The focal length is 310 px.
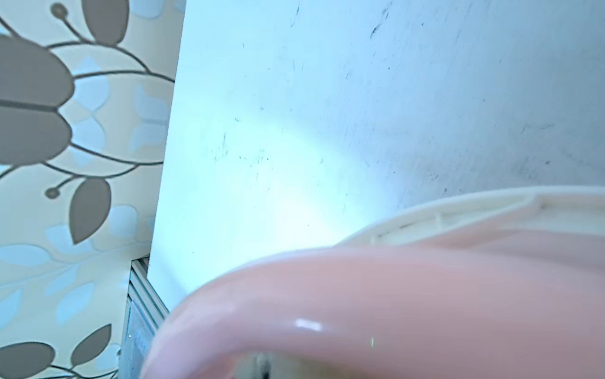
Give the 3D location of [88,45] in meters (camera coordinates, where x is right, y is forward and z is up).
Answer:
(-0.290, 0.410, 0.181)

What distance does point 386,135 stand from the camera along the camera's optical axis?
0.772ft

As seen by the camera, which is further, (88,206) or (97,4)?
(88,206)

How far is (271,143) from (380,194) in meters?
0.126

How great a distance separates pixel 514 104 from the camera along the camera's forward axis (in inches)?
7.34

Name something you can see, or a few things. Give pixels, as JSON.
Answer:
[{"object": "bucket", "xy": [372, 297]}]

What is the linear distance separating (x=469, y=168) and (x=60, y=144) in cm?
51.0

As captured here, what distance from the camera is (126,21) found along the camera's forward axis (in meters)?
0.428

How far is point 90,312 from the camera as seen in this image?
0.566 meters

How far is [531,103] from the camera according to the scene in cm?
18.1

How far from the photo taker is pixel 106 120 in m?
0.457

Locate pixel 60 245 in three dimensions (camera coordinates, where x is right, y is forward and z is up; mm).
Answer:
(-393, 483, -85)

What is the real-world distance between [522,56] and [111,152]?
1.713ft

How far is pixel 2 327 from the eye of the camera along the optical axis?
473 millimetres

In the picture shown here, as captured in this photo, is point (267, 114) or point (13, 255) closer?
point (267, 114)

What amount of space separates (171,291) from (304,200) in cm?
27.9

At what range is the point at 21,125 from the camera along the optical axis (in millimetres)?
392
